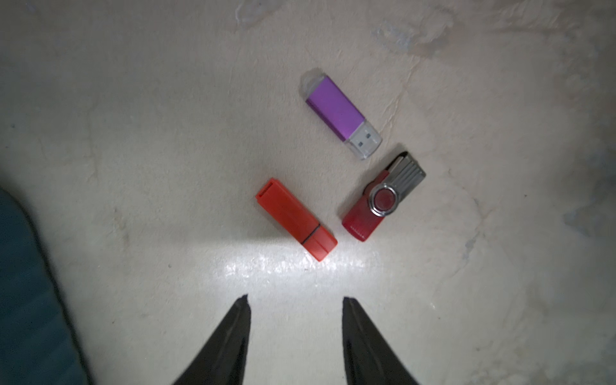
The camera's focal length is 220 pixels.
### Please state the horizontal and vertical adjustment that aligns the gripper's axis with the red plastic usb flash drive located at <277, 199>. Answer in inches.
0.5 to the left / 1.0 up

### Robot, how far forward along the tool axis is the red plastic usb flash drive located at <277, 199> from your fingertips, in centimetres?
4.5

